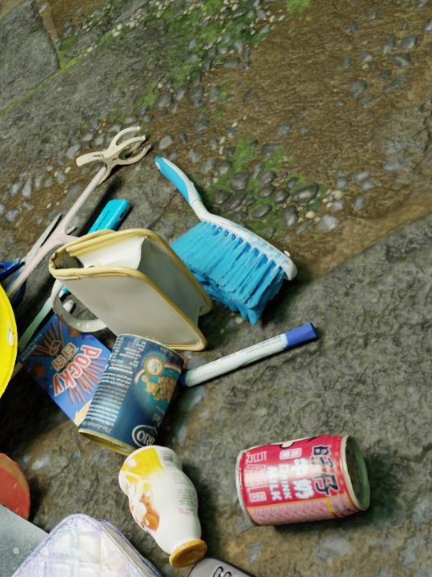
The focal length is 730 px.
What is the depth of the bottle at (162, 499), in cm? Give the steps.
Edge pixels: (137, 450), (194, 563)
Physical size ~ 11.6 cm
Size in the image = sqrt((194 - 137)**2 + (563 - 450)**2) = 127 px
Distance = focal length * physical size / size in the image = 730 * 11.6 / 127 = 66.7 cm
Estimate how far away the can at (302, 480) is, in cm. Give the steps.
Edge pixels: (237, 491), (367, 471)
Physical size ~ 10.9 cm
Size in the image = sqrt((367 - 237)**2 + (491 - 471)**2) = 132 px
Distance = focal length * physical size / size in the image = 730 * 10.9 / 132 = 60.3 cm
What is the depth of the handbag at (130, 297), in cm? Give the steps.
Edge pixels: (48, 267), (210, 299)
Physical size ~ 17.6 cm
Size in the image = sqrt((210 - 48)**2 + (299 - 267)**2) = 165 px
Distance = focal length * physical size / size in the image = 730 * 17.6 / 165 = 77.9 cm
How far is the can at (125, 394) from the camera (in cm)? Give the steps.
Edge pixels: (156, 341), (110, 449)
Physical size ~ 12.0 cm
Size in the image = sqrt((156 - 110)**2 + (449 - 341)**2) = 117 px
Distance = focal length * physical size / size in the image = 730 * 12.0 / 117 = 74.9 cm
